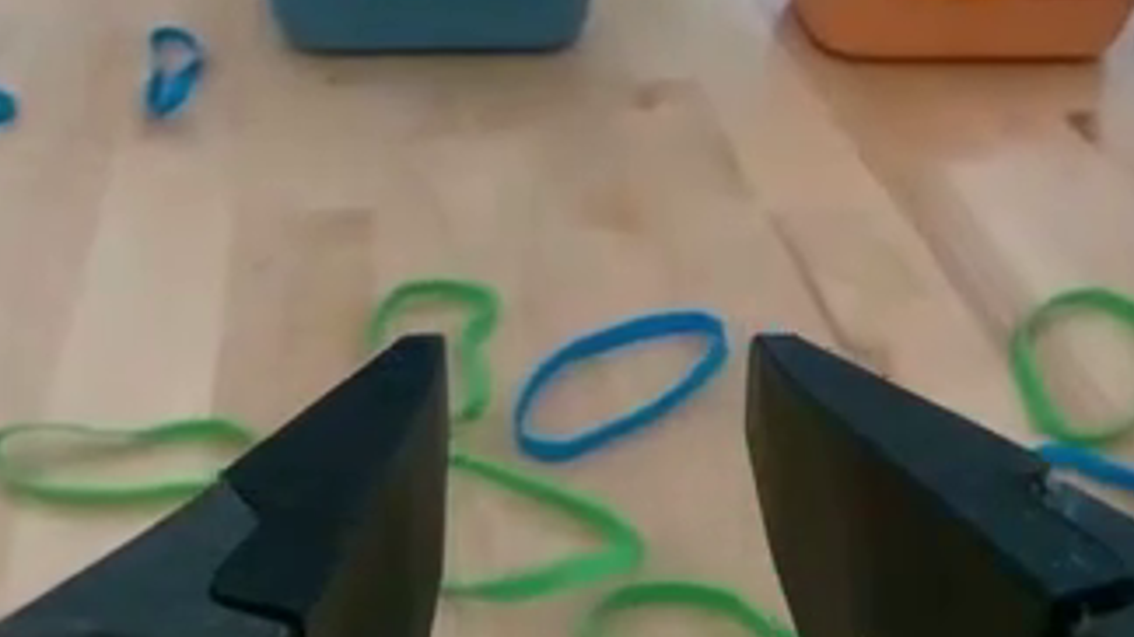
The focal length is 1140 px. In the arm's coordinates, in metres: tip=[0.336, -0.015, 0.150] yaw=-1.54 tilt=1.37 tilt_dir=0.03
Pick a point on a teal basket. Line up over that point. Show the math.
Teal basket: pixel (400, 1)
Going straight down, the gripper lands: below the picture
Error right in the picture ≈ -0.052 m
Error up in the picture ≈ 0.364 m
Picture right, in the arm's axes = (cos(yaw), sin(yaw)) = (cos(-1.54), sin(-1.54)) = (0.031, -1.000)
Picture up, in the arm's axes = (-sin(yaw), cos(yaw)) = (1.000, 0.031)
Move = error right * picture right + error up * picture up = -0.052 * (0.031, -1.000) + 0.364 * (1.000, 0.031) = (0.362, 0.063) m
Goal = tip + move = (0.336, -0.015) + (0.362, 0.063) = (0.698, 0.048) m
Length of the move = sqrt(0.362^2 + 0.063^2) = 0.367 m
Lined up before moving (within 0.02 m)? 0.367 >= 0.02, so no
